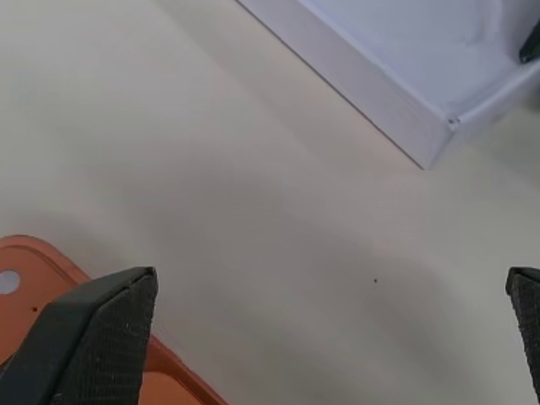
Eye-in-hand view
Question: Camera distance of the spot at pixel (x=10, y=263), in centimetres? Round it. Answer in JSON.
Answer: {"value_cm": 14}

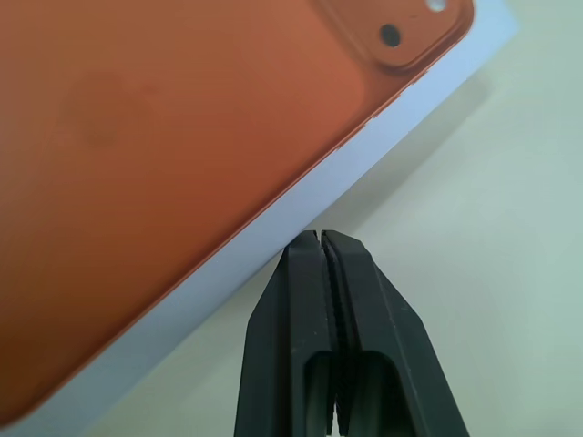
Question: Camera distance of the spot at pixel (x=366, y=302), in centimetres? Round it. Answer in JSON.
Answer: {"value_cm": 6}

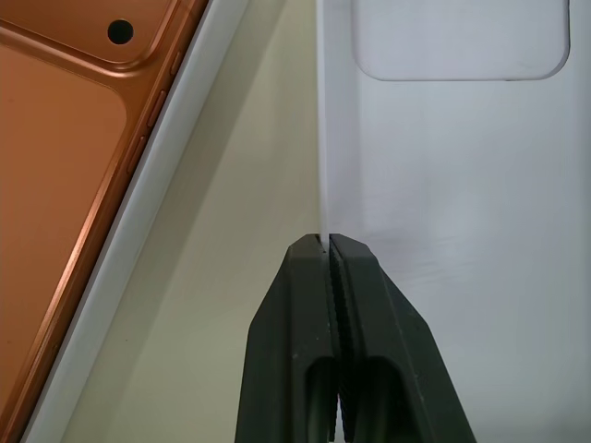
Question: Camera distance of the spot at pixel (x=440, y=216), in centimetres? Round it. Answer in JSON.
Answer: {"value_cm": 11}

